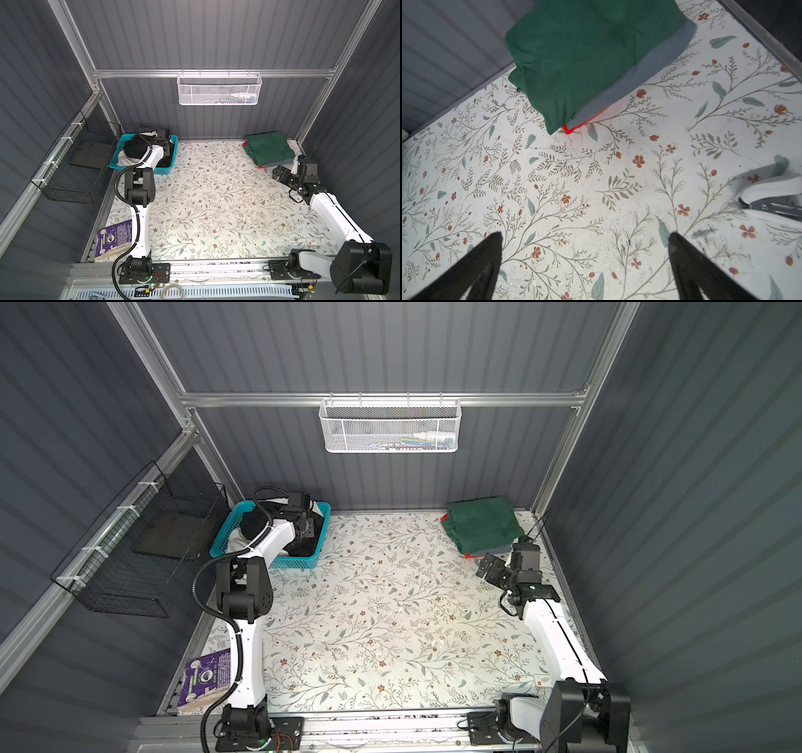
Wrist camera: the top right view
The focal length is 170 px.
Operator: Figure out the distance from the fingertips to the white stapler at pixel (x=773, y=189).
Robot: roughly 203 mm
